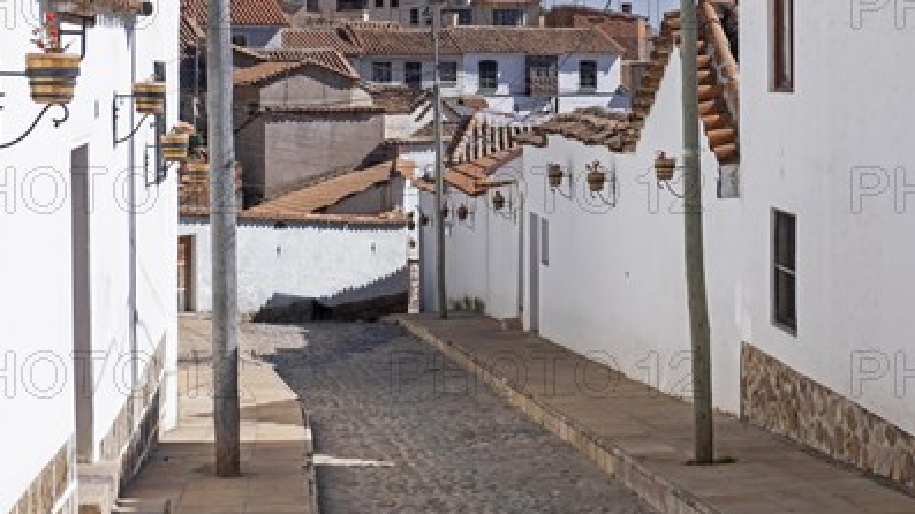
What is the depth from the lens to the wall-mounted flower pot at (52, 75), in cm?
762.5
